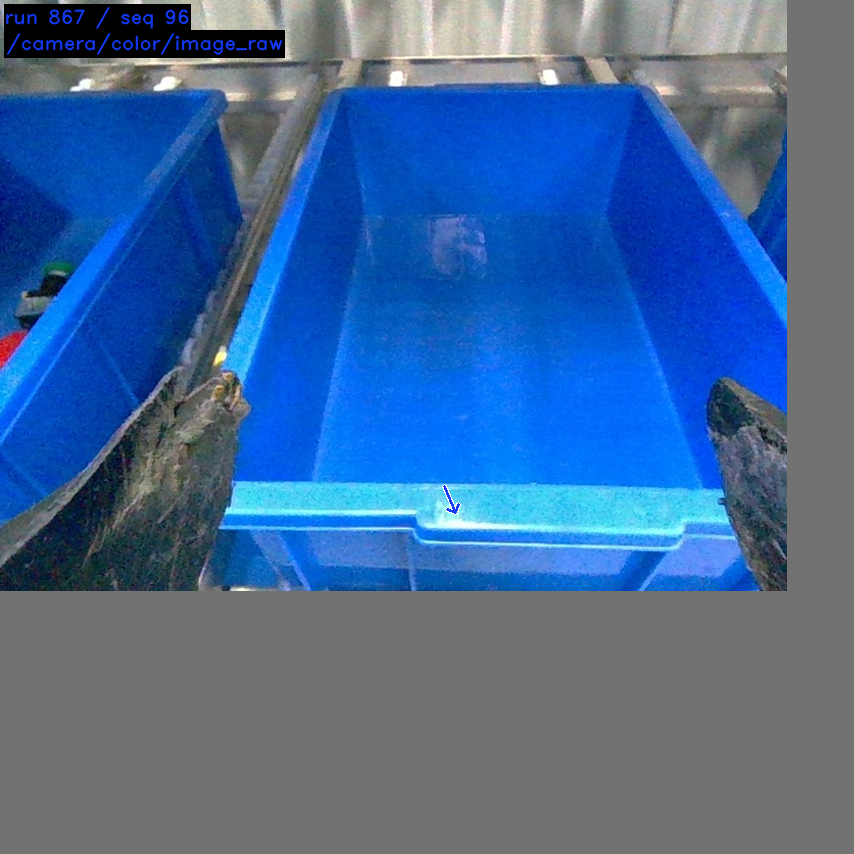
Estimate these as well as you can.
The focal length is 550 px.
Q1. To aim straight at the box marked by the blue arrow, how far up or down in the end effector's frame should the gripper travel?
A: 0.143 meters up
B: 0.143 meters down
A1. B

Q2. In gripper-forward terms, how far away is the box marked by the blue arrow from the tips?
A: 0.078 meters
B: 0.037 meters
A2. A

